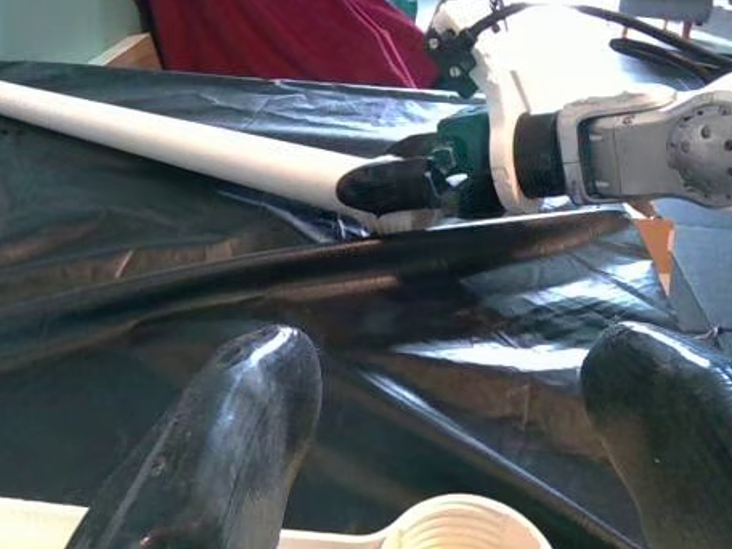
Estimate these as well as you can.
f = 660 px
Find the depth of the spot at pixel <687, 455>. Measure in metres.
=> 0.072m
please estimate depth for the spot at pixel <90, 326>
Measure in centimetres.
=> 31.3cm
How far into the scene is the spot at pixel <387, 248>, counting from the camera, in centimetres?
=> 35.9cm
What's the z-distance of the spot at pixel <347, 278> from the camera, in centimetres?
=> 35.2cm
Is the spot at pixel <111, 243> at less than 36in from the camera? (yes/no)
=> yes
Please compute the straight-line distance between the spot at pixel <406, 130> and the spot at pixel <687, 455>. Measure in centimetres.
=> 47.6cm
